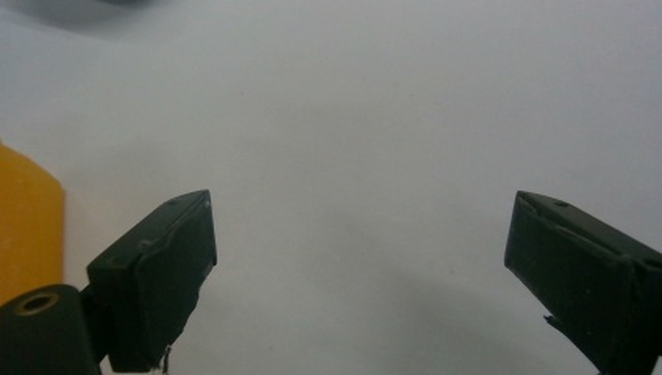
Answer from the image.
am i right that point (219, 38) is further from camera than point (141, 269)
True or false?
True
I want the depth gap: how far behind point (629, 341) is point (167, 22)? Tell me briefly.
The extra depth of point (167, 22) over point (629, 341) is 160 millimetres.
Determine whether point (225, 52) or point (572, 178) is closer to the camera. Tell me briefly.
Comparing point (225, 52) and point (572, 178), the smaller distance from the camera belongs to point (572, 178).
